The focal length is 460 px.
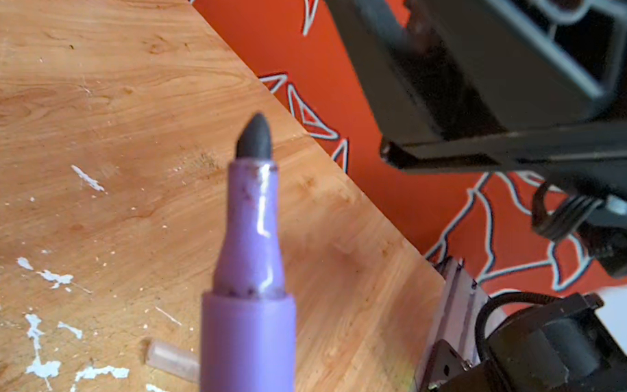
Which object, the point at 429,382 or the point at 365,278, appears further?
the point at 365,278

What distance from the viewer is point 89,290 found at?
26.3 centimetres

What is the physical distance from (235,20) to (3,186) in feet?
1.786

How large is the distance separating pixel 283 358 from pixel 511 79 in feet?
0.248

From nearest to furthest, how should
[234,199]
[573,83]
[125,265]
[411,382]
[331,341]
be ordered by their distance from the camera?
[234,199]
[573,83]
[125,265]
[331,341]
[411,382]

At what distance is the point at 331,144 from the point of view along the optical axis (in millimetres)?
738

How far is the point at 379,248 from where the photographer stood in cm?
56.6

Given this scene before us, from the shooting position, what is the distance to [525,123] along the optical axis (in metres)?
0.114

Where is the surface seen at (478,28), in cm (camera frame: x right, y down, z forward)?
(3.2, -3.1, 10.3)

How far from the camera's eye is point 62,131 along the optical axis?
1.093ft

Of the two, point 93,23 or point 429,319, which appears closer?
point 93,23

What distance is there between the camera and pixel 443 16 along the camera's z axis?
10.4 cm

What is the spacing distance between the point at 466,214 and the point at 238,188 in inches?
26.16

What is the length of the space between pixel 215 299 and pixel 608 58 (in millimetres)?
91

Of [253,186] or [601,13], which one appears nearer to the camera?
[253,186]

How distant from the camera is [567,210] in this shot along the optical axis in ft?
0.521

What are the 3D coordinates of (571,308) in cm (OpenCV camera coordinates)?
(18.0, 7.8, 36.5)

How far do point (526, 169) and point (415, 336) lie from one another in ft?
1.253

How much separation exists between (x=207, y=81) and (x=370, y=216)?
25.6cm

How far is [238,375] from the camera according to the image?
6.4 centimetres

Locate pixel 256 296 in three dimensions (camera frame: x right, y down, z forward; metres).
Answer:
(-0.009, 0.014, 0.066)

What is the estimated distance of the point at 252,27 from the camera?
2.418 ft

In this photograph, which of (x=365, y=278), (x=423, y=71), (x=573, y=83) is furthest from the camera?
(x=365, y=278)
